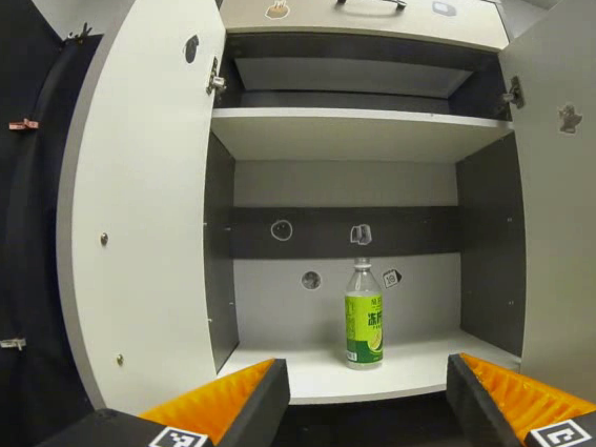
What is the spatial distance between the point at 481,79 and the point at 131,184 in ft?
2.055

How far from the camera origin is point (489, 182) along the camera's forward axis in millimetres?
553

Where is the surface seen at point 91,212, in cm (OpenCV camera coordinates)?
(-14.2, -0.5, 19.9)

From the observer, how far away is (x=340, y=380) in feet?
1.583

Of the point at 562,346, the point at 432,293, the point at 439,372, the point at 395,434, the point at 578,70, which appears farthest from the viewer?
the point at 432,293

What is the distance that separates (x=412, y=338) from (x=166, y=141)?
25.27 inches

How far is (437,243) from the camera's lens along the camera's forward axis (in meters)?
0.687

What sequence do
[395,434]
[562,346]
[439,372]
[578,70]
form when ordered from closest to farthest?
[578,70]
[562,346]
[439,372]
[395,434]

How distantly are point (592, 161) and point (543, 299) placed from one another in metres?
0.232

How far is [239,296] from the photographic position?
27.38 inches

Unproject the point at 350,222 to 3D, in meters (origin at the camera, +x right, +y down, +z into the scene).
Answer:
(0.109, -0.002, 0.693)

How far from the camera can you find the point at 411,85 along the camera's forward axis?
25.64 inches

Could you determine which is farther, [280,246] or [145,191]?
[280,246]

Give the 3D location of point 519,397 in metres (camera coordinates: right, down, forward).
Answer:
(0.076, 0.076, 0.089)

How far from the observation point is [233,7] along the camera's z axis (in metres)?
0.463

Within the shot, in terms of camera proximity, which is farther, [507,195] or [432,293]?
[432,293]

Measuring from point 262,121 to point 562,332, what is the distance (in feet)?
1.824

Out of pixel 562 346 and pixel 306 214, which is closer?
pixel 562 346

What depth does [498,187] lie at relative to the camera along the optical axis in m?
0.518

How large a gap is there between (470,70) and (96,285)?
70.0 cm

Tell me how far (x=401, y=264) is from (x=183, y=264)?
1.569 ft

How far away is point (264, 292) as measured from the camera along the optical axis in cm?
69.3

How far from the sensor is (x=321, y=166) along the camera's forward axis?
27.71 inches
